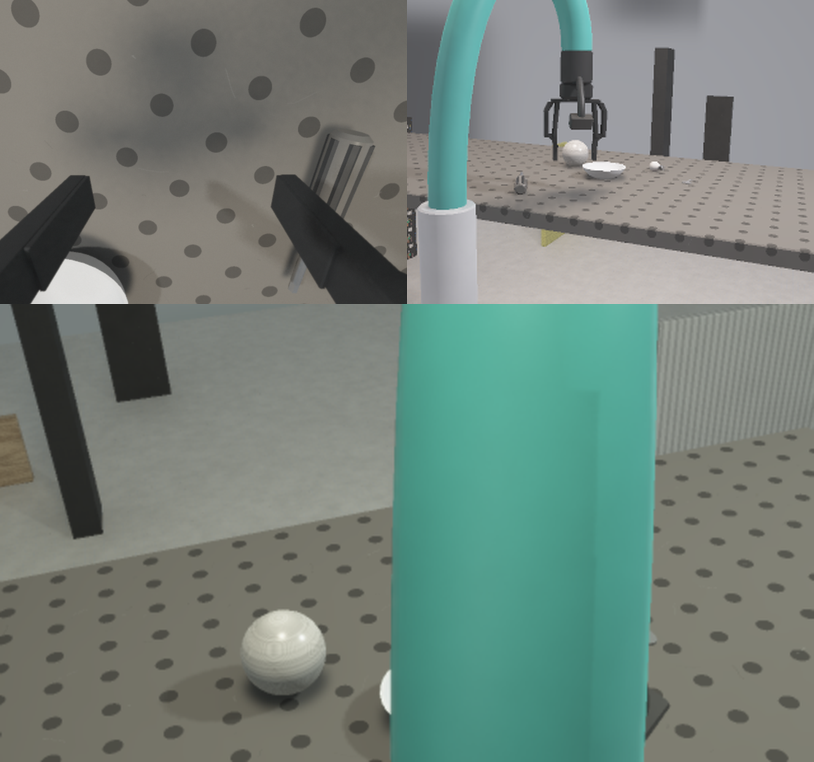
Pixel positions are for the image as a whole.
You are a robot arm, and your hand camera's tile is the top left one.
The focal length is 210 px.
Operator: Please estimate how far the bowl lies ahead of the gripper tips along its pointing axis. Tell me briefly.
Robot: About 5.8cm, forward only.
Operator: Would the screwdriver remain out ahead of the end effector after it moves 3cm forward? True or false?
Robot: True.
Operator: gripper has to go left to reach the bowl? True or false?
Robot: True.
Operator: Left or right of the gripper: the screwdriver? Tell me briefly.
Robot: Right, as far as I can tell.
